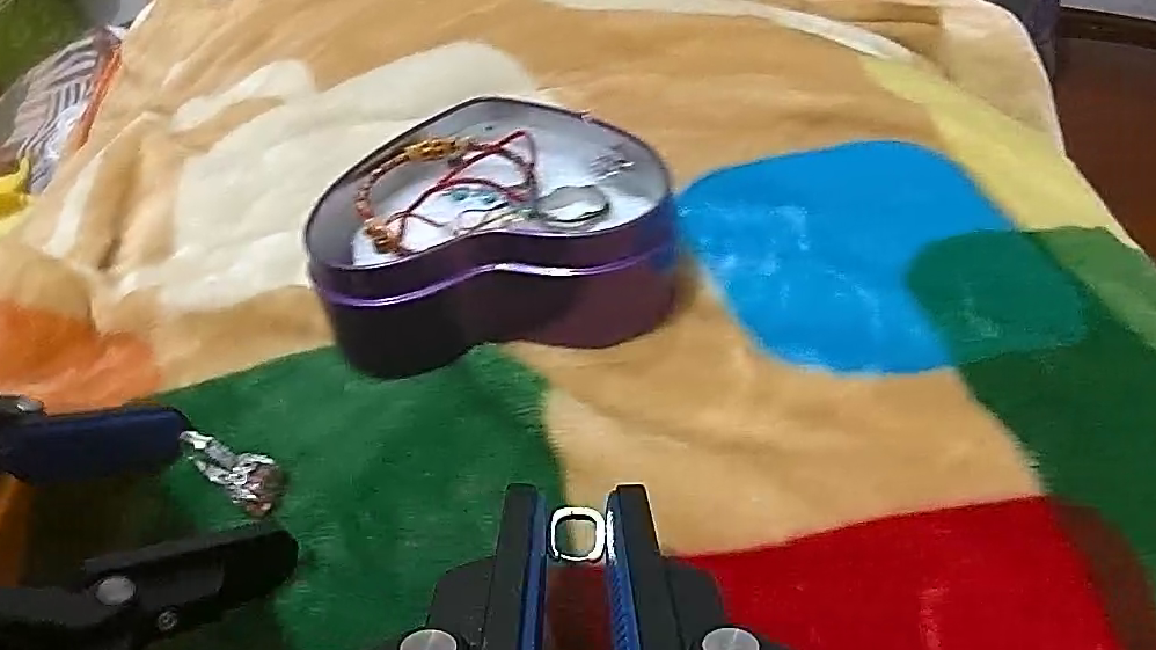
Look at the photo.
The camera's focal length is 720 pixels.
Input: Which is nearer in depth, the blanket near (x=942, y=432) or the heart-shaped purple box near (x=562, y=270)?
Output: the blanket
Input: How much is the width of the heart-shaped purple box near (x=562, y=270)?
Output: around 0.095 m
Input: What's the straight distance from the heart-shaped purple box near (x=562, y=270) over to the blanket near (x=942, y=432)?
Output: around 0.098 m
